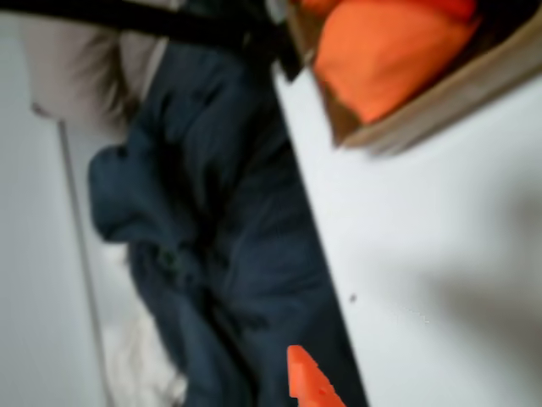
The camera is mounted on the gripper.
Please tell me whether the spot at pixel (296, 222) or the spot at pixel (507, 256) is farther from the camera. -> the spot at pixel (296, 222)
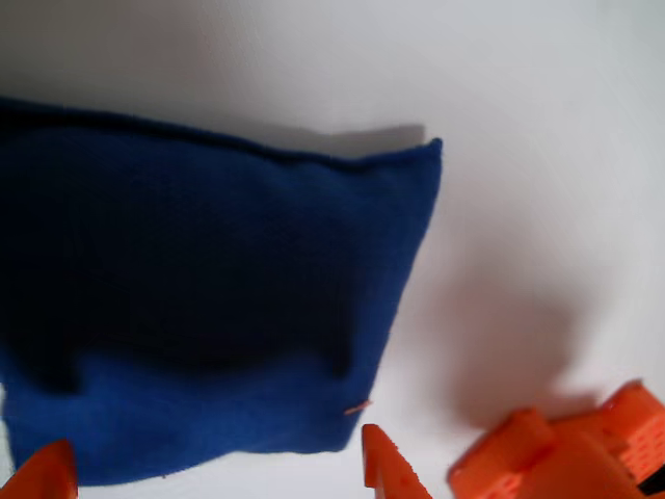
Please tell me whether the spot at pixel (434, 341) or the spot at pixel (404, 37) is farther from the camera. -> the spot at pixel (434, 341)
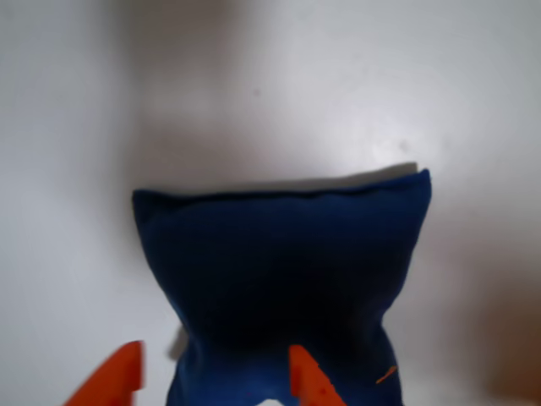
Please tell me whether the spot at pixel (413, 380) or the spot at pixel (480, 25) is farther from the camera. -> the spot at pixel (413, 380)
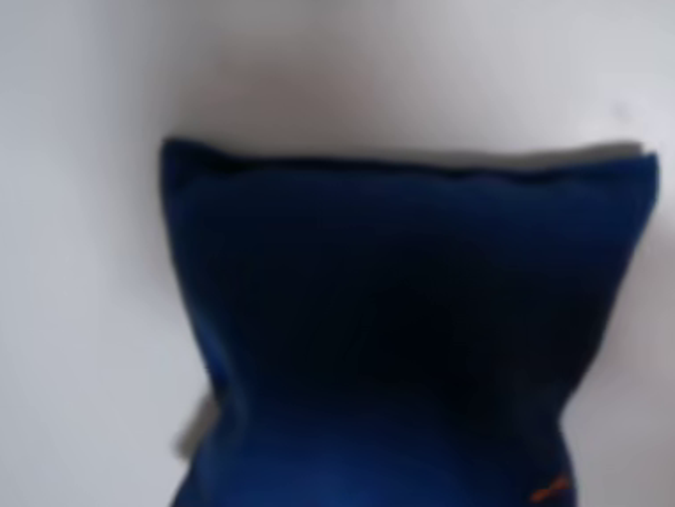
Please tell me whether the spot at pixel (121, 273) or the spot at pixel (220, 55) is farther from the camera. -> the spot at pixel (121, 273)
